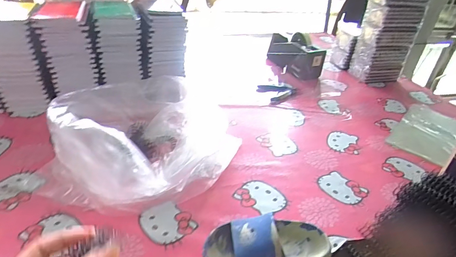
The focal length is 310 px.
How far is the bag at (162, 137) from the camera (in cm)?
57.3
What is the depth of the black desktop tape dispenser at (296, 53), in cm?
99.8
